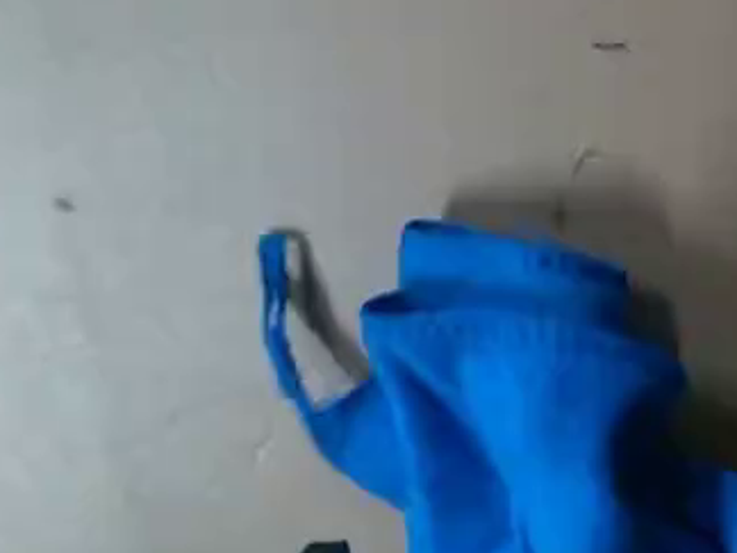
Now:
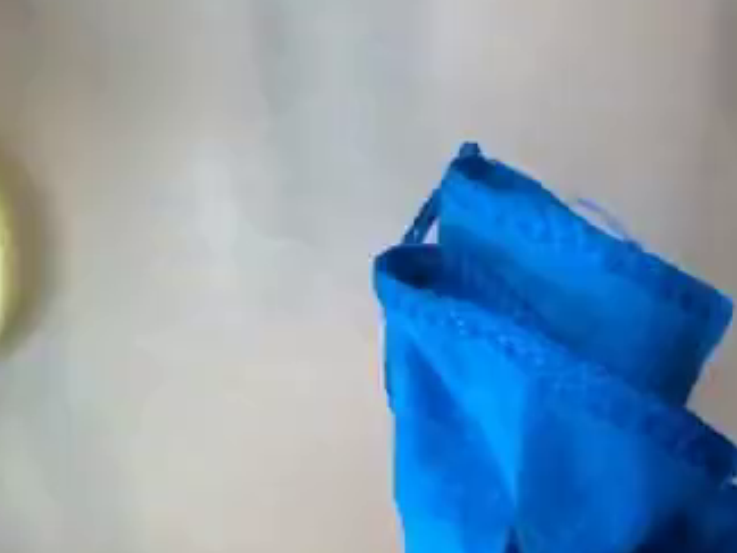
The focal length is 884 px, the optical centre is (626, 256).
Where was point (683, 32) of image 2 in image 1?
[13, 288]
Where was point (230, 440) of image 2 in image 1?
out of view
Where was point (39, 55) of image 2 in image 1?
out of view
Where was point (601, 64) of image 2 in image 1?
out of view
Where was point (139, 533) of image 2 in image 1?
out of view
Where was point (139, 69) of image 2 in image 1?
out of view
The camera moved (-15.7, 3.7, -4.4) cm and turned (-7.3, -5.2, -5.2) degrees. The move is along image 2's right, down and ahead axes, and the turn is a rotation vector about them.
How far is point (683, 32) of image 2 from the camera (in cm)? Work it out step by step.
Same point in image 1: (13, 288)
Lens distortion: too large to triangulate
Depth ~ 28.5 cm
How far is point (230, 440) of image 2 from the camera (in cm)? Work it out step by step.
Same point in image 1: out of view, so can't triangulate
Depth ~ 37.5 cm
